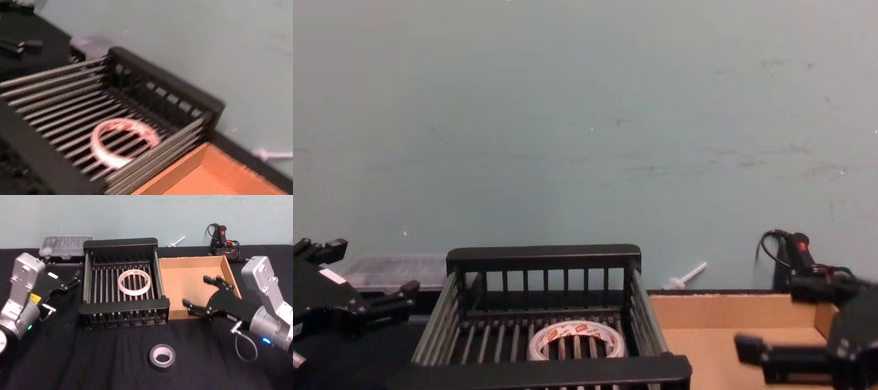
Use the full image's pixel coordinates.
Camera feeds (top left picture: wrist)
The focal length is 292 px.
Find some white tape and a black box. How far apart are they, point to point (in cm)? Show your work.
White tape: at (99, 144), depth ≈ 37.4 cm
Black box: at (12, 128), depth ≈ 27.7 cm
Gap across the image ≈ 7.4 cm
Depth gap = 37.4 − 27.7 = 9.7 cm
Straight-line distance = √(gap across the image² + depth gap²) = √(7.4² + 9.7²) = 12.2 cm
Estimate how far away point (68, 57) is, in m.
0.641
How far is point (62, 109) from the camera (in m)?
0.453
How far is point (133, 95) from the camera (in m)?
0.495
